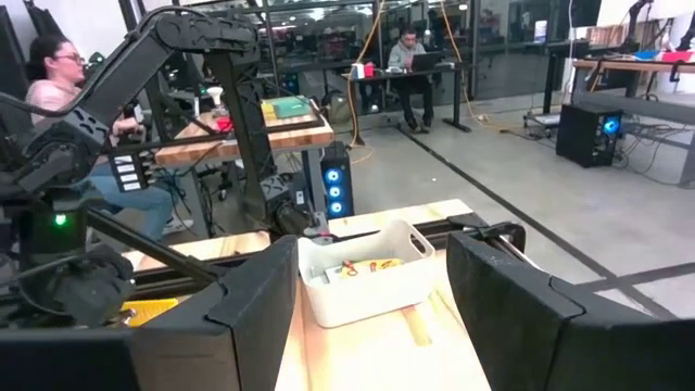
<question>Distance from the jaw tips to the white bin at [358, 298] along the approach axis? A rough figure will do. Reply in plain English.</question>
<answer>The remaining forward travel before the fingers are even with the white bin at [358, 298] is 0.31 meters.</answer>
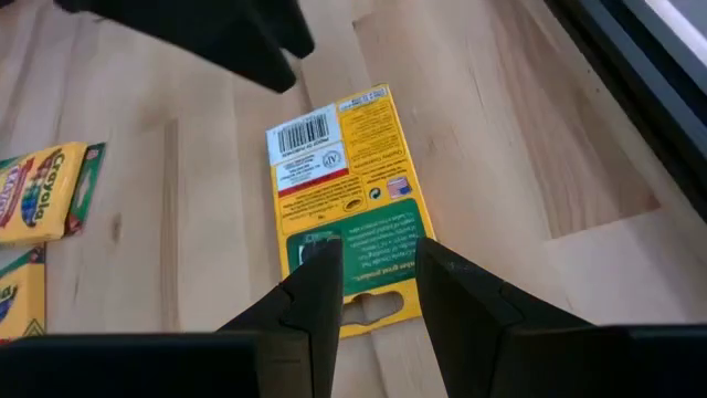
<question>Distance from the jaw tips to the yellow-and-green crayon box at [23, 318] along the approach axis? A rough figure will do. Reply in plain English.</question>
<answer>The remaining forward travel before the fingers are even with the yellow-and-green crayon box at [23, 318] is 0.07 meters.</answer>
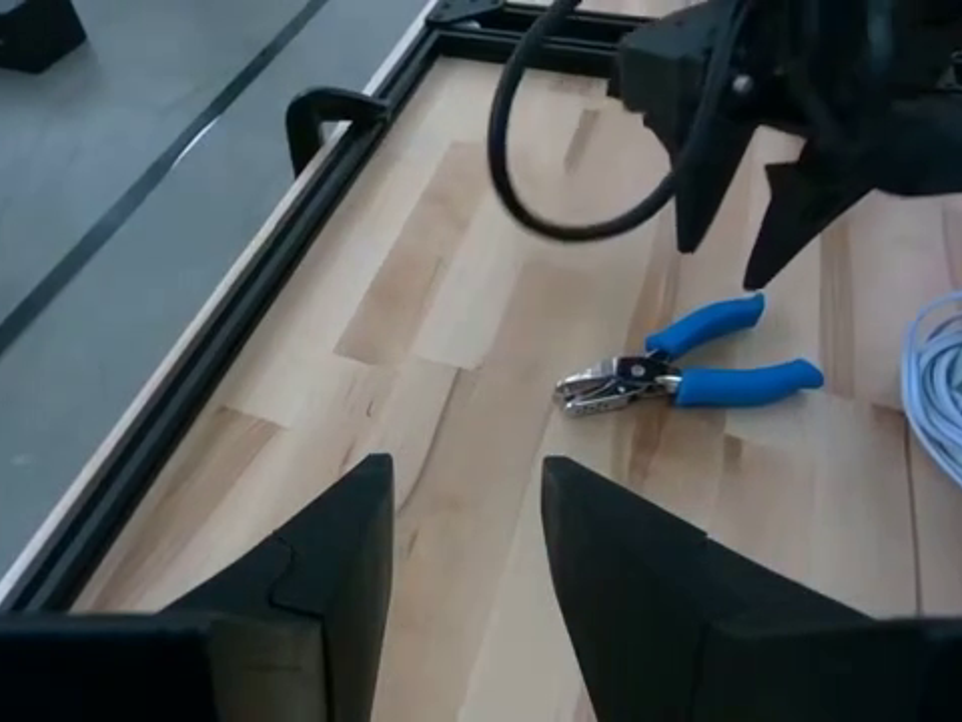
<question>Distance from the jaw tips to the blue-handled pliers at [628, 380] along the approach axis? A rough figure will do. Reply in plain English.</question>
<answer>The remaining forward travel before the fingers are even with the blue-handled pliers at [628, 380] is 0.22 meters.</answer>
